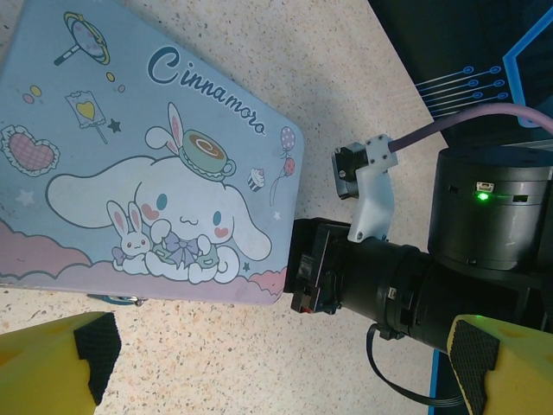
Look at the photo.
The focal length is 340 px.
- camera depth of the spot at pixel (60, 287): 13.2 centimetres
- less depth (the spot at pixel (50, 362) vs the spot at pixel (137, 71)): the spot at pixel (50, 362)
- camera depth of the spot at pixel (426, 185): 66.9 centimetres
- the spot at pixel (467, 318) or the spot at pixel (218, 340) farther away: the spot at pixel (218, 340)
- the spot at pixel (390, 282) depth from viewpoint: 21.3 centimetres
